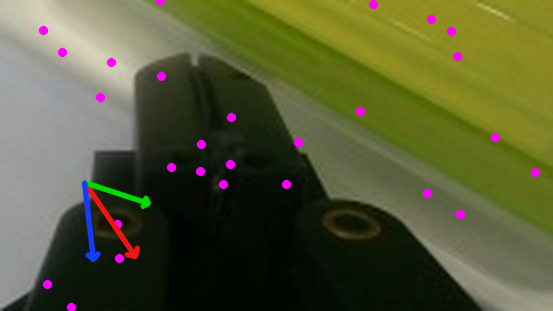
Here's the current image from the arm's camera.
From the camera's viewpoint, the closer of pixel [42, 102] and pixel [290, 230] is pixel [290, 230].
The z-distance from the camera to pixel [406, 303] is 66 millimeters.
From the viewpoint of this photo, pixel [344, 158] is 128 millimeters away.
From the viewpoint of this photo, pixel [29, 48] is 139 millimeters away.
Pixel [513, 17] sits 149 millimeters from the camera.
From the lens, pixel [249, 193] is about 78 millimeters away.
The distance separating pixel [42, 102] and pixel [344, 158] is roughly 68 millimeters.
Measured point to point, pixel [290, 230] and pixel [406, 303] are 18 millimeters apart.
